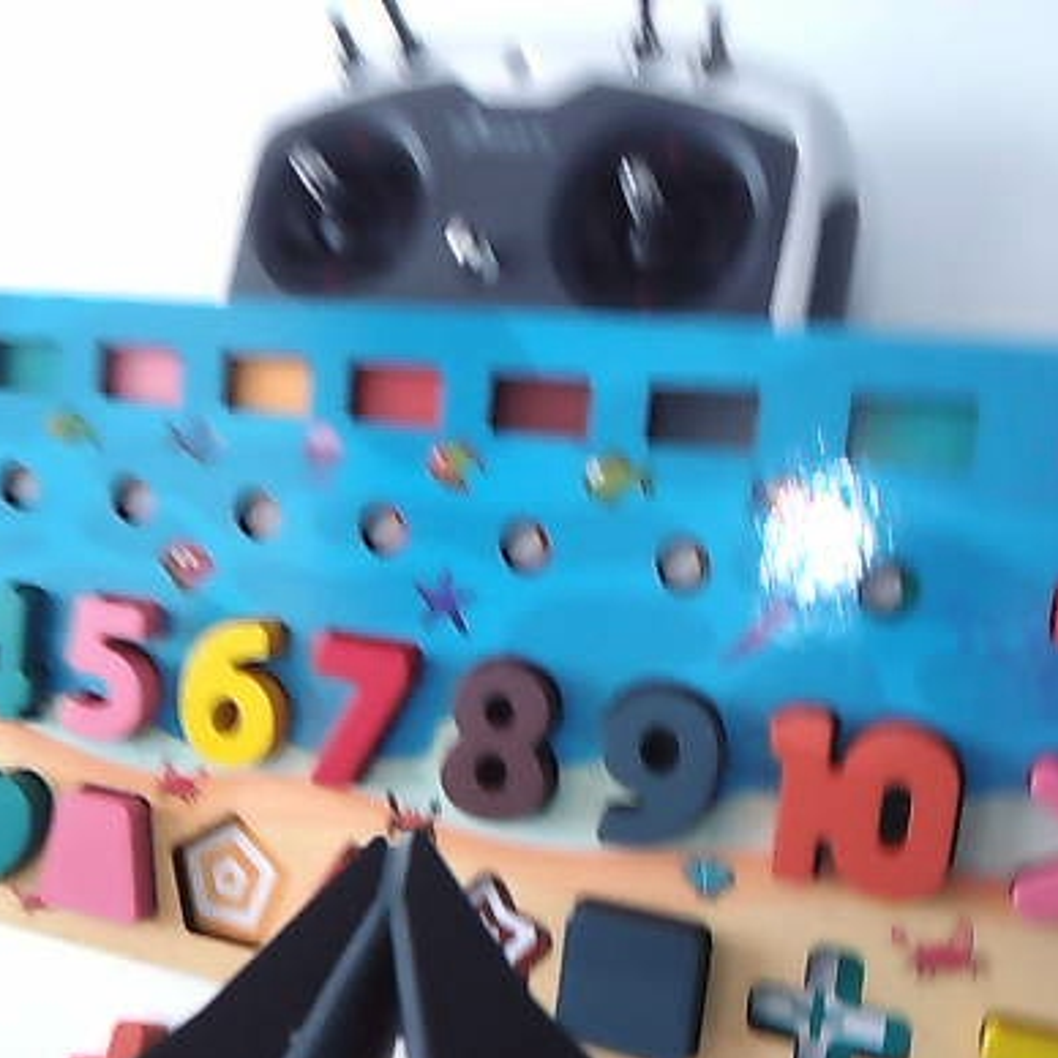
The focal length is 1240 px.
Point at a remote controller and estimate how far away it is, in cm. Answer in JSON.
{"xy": [663, 184], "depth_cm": 29.1}
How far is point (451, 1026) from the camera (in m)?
0.084
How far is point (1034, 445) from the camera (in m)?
0.255
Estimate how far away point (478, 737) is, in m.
0.295
